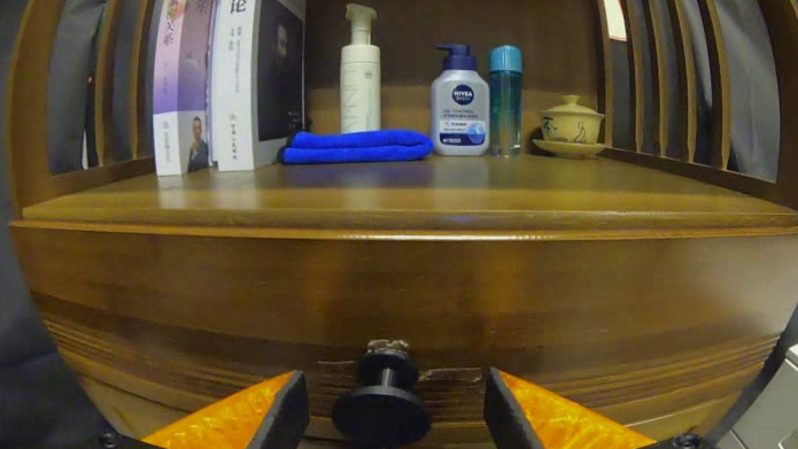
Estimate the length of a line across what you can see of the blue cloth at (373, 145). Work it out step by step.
True span ≈ 13.1 cm
Opposite edges: (285, 148), (430, 144)
Span in pixels = √((430 − 285)² + (148 − 144)²) = 145 px
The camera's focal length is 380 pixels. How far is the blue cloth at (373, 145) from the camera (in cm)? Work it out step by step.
Depth = focal length × true span / span in pixels = 380 × 13.1 / 145 = 34.3 cm
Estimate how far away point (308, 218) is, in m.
0.145
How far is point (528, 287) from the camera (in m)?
0.140
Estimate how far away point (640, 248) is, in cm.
13.3
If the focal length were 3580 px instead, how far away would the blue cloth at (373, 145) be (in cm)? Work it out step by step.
Depth = focal length × true span / span in pixels = 3580 × 13.1 / 145 = 323.4 cm
